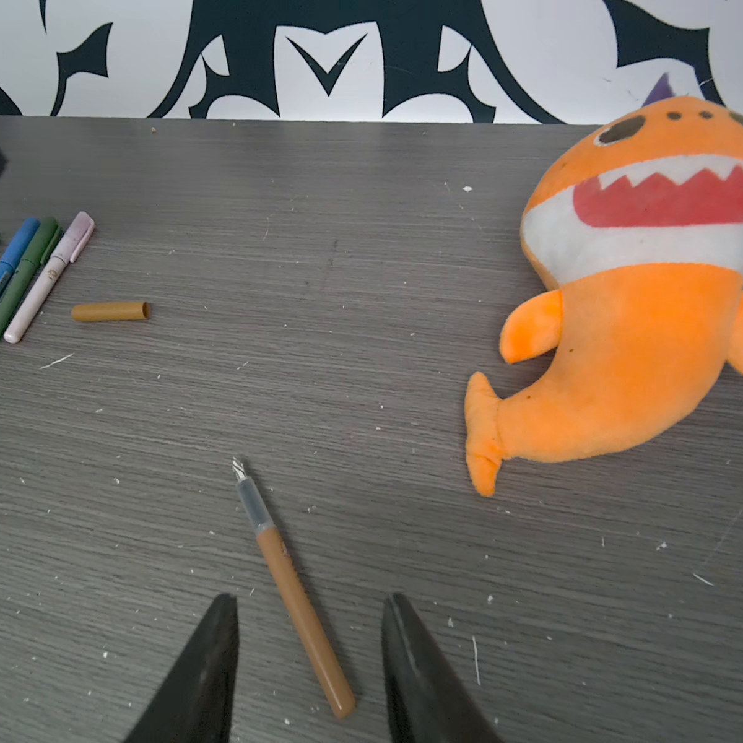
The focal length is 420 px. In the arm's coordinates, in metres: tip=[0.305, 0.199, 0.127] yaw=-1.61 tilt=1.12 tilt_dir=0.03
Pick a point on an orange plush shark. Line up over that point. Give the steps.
Orange plush shark: at (646, 308)
Going straight down, the gripper lands at: (347, 662)
Gap right in the picture ≈ 0.154 m
Gap up in the picture ≈ 0.125 m
Picture right, in the arm's axes = (cos(yaw), sin(yaw)) = (cos(-1.61), sin(-1.61)) = (-0.039, -0.999)
Picture up, in the arm's axes = (-sin(yaw), cos(yaw)) = (0.999, -0.039)
Move = gap right * picture right + gap up * picture up = 0.154 * (-0.039, -0.999) + 0.125 * (0.999, -0.039) = (0.119, -0.159) m
New position = tip + move = (0.305, 0.199) + (0.119, -0.159) = (0.424, 0.040) m
Length of the move = sqrt(0.119^2 + (-0.159)^2) = 0.199 m
Lined up before moving (within 0.02 m)? 0.199 >= 0.02, so no
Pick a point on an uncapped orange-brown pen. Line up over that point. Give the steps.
Uncapped orange-brown pen: at (291, 592)
Going straight down, the gripper lands at: (347, 662)
Gap right in the picture ≈ -0.024 m
Gap up in the picture ≈ 0.026 m
Picture right, in the arm's axes = (cos(yaw), sin(yaw)) = (cos(-1.61), sin(-1.61)) = (-0.039, -0.999)
Picture up, in the arm's axes = (-sin(yaw), cos(yaw)) = (0.999, -0.039)
Move = gap right * picture right + gap up * picture up = -0.024 * (-0.039, -0.999) + 0.026 * (0.999, -0.039) = (0.027, 0.023) m
New position = tip + move = (0.305, 0.199) + (0.027, 0.023) = (0.332, 0.222) m
Length of the move = sqrt(0.027^2 + 0.023^2) = 0.035 m
Lined up before moving (within 0.02 m)? 0.035 >= 0.02, so no
